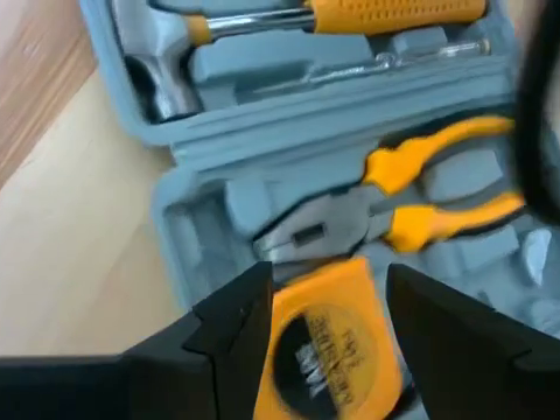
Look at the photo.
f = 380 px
**Question:** What is the remaining forward travel for the fingers to reach the hammer located at (x=232, y=27)? Tell me briefly.
**Answer:** 62 millimetres or so.

**Question:** wrist camera: gripper needs up or down to point at the yellow tape measure located at (x=327, y=348)? Tell me briefly.
**Answer:** Down.

**Question:** Must the end effector translate rightward to align with the hammer located at (x=232, y=27)? Yes or no?
**Answer:** No

**Question:** Tell me the distance from the viewpoint to the yellow tape measure located at (x=327, y=348). Tell me briefly.
**Answer:** 122 millimetres.

**Question:** What's the vertical misalignment between the gripper heading and the hammer located at (x=232, y=27), seen in the wrist cam? Tell me briefly.
**Answer:** Around 73 millimetres up, I think.

